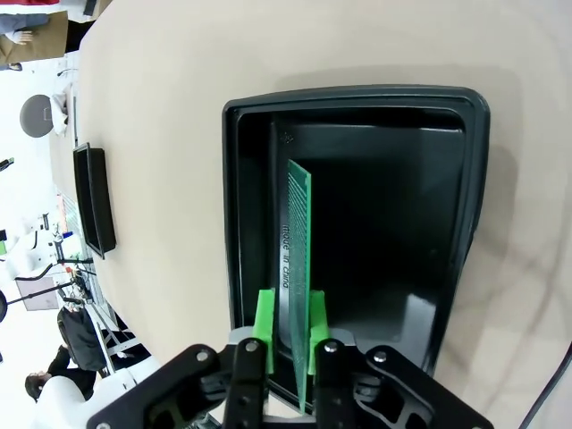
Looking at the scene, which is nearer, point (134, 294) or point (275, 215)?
point (275, 215)

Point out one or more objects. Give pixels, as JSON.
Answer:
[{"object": "green BCB", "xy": [295, 232]}]

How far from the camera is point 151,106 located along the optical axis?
0.996 feet

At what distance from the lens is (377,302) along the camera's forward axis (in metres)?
0.167

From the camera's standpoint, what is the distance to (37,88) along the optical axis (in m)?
2.136

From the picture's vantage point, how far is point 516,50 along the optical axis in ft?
0.304

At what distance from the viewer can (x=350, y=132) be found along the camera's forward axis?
158mm

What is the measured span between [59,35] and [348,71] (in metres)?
2.366

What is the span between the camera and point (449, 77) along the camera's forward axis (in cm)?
11.7

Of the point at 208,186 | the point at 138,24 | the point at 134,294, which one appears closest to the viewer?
the point at 208,186

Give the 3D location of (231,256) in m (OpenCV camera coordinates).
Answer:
(-0.033, 0.020, 0.194)

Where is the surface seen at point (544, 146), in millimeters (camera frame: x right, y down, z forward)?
(104, -31, 96)

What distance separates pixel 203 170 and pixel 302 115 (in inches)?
4.89

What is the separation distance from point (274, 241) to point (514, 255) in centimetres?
14.2

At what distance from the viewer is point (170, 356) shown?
0.428 meters

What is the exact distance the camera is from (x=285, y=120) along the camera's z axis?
17.8 cm

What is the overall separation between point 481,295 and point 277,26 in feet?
0.620

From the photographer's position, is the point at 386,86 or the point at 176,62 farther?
the point at 176,62
